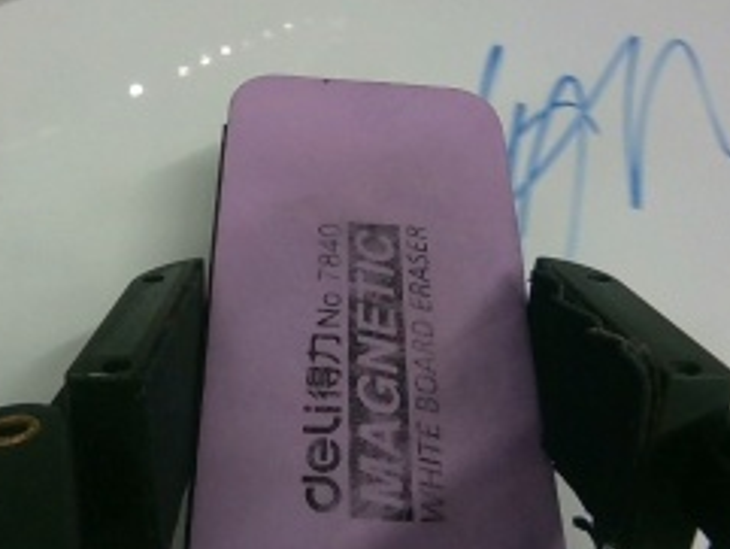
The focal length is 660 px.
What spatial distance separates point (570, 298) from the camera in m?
0.088

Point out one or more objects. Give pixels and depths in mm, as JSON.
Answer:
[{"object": "purple eraser", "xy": [377, 365], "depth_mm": 87}]

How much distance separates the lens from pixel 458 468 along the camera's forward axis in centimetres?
8.3

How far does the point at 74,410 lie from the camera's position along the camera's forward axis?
6.6cm

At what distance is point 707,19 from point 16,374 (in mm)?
200

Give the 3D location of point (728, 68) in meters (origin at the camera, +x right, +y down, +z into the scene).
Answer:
(0.097, -0.055, 0.186)

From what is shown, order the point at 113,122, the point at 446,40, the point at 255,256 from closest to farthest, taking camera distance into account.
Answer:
1. the point at 255,256
2. the point at 113,122
3. the point at 446,40

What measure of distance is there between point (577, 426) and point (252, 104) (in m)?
0.067

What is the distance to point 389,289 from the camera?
9.3 centimetres

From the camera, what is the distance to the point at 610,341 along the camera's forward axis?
77 mm

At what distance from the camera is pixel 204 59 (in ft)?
0.523

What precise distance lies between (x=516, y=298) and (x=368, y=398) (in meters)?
0.027

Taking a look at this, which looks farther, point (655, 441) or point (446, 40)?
point (446, 40)

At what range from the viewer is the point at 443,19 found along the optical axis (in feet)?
0.586

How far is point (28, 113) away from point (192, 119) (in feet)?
0.122

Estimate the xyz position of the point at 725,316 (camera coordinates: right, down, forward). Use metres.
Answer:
(0.077, 0.009, 0.148)

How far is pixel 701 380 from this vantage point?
0.070 meters

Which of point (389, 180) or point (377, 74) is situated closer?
point (389, 180)
